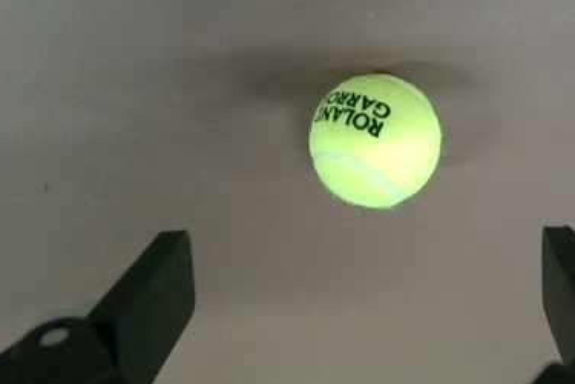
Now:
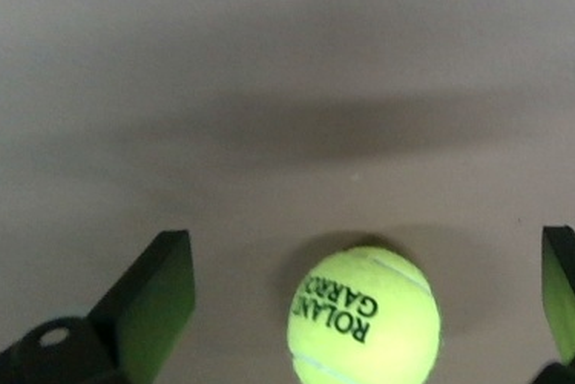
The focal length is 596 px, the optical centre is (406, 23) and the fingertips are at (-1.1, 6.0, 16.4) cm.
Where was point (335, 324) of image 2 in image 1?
[353, 123]
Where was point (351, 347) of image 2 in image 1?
[367, 140]
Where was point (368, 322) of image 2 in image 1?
[382, 121]
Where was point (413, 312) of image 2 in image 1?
[420, 118]
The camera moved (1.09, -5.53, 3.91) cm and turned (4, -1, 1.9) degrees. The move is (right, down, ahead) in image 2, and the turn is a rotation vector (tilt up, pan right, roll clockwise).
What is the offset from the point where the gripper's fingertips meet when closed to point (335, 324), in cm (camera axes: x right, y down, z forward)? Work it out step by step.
In image 1: (353, 123)
Lens distortion: small
Without the rotation = (353, 123) rotated by (-4, 1, -1.9) degrees = (367, 168)
Parallax in y = 168 - 324 = -156 px
Pixels from centre = 168 - 23 = 145 px
Depth = (focal length * move down - pixels from centre * move ahead) / parallax = (596 * (-5.53) - 145 * 3.91) / (-156) = (-3295.88 - 566.95) / (-156) = -3862.83 / (-156) = 24.8 cm
Right of the camera = (x - centre x) * depth / focal length = (335 - 406) * 24.8 / 596 = -3.0 cm
Down from the camera = (y - centre y) * depth / focal length = (324 - 23) * 24.8 / 596 = 12.5 cm
From the fingertips = (right, down, depth) - fingertips = (-3.0, 12.5, 24.8) - (-1.1, 6.0, 16.4) = (-1.9, 6.5, 8.4) cm
Would the fingertips close on that exact spot? no
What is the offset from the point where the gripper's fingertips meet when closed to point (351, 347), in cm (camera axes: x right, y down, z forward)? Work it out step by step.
In image 1: (367, 140)
Lens distortion: small
Without the rotation = (367, 140) rotated by (-4, 1, -1.9) degrees = (382, 185)
Parallax in y = 185 - 347 = -162 px
Pixels from centre = 185 - 23 = 162 px
Depth = (focal length * move down - pixels from centre * move ahead) / parallax = (596 * (-5.53) - 162 * 3.91) / (-162) = (-3295.88 - 633.42) / (-162) = -3929.3 / (-162) = 24.3 cm
Right of the camera = (x - centre x) * depth / focal length = (351 - 406) * 24.3 / 596 = -2.2 cm
Down from the camera = (y - centre y) * depth / focal length = (347 - 23) * 24.3 / 596 = 13.2 cm
From the fingertips = (right, down, depth) - fingertips = (-2.2, 13.2, 24.3) - (-1.1, 6.0, 16.4) = (-1.1, 7.2, 7.9) cm
Would the fingertips close on that exact spot? no
